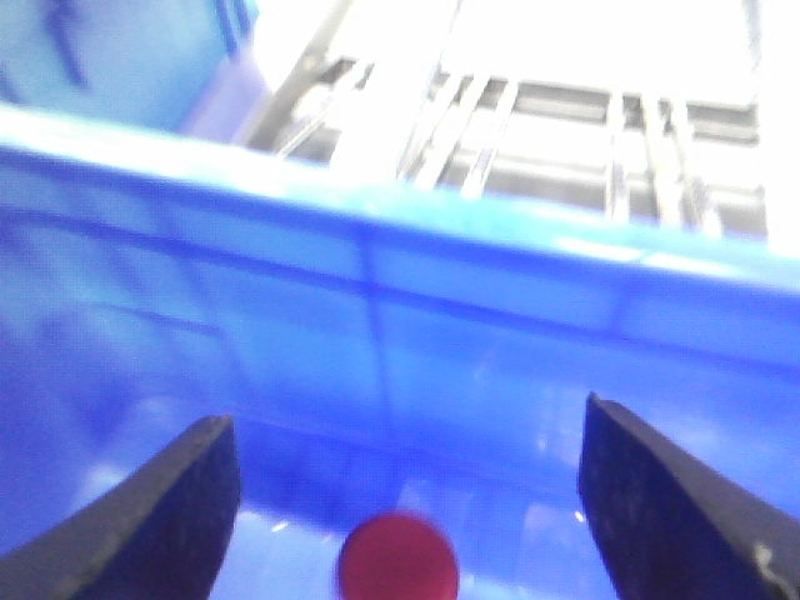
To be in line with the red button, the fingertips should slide 4 mm to the left.
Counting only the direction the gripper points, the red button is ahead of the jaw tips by 54 mm.
